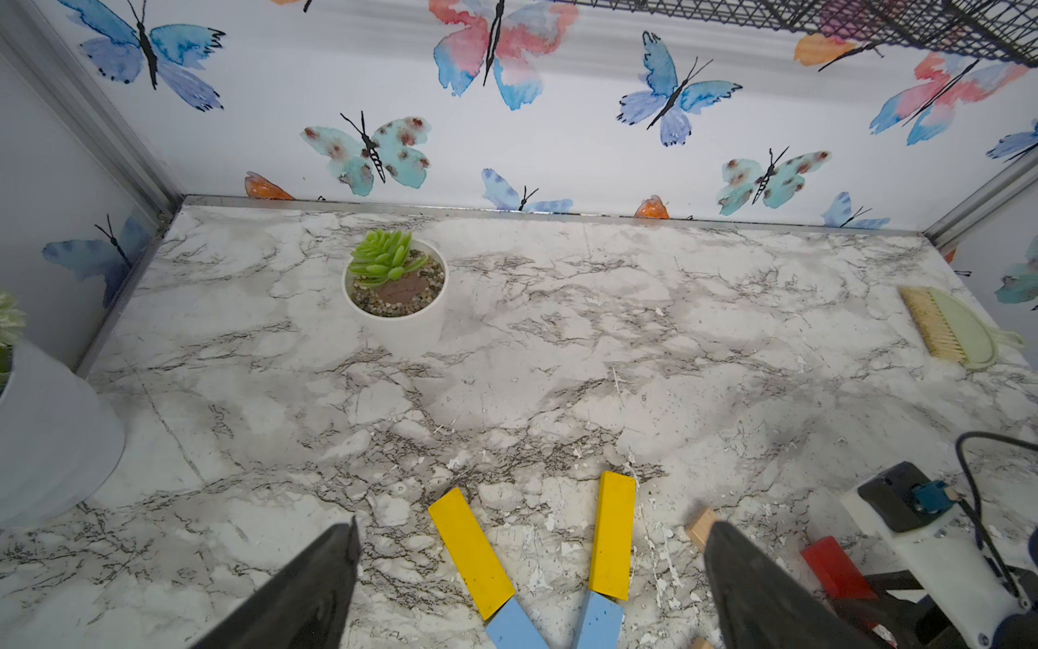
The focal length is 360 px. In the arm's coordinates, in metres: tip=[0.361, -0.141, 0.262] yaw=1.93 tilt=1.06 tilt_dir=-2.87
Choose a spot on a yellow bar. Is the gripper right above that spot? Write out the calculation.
Yellow bar: at (492, 589)
Spot straight below the gripper: (479, 571)
Error right in the picture ≈ 0.011 m
Error up in the picture ≈ -0.011 m
Picture right, in the arm's axes = (cos(yaw), sin(yaw)) = (cos(1.93), sin(1.93)) = (-0.352, 0.936)
Picture up, in the arm's axes = (-sin(yaw), cos(yaw)) = (-0.936, -0.352)
Move = error right × picture right + error up × picture up = 0.011 × (-0.352, 0.936) + (-0.011) × (-0.936, -0.352) = (0.006, 0.014) m
Target = tip + move = (0.361, -0.141) + (0.006, 0.014) = (0.367, -0.127) m
Length of the move = √(0.006² + 0.014²) = 0.015 m
Lined up (within 0.02 m)? 0.015 < 0.02, so yes
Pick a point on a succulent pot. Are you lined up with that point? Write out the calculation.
Succulent pot: at (408, 334)
Spot straight below the gripper: (479, 571)
Error right in the picture ≈ -0.079 m
Error up in the picture ≈ 0.173 m
Picture right, in the arm's axes = (cos(yaw), sin(yaw)) = (cos(1.93), sin(1.93)) = (-0.352, 0.936)
Picture up, in the arm's axes = (-sin(yaw), cos(yaw)) = (-0.936, -0.352)
Move = error right × picture right + error up × picture up = -0.079 × (-0.352, 0.936) + 0.173 × (-0.936, -0.352) = (-0.134, -0.135) m
Target = tip + move = (0.361, -0.141) + (-0.134, -0.135) = (0.227, -0.276) m
Length of the move = √((-0.134)² + (-0.135)²) = 0.190 m
Lined up (within 0.02 m)? 0.190 ≥ 0.02, so no
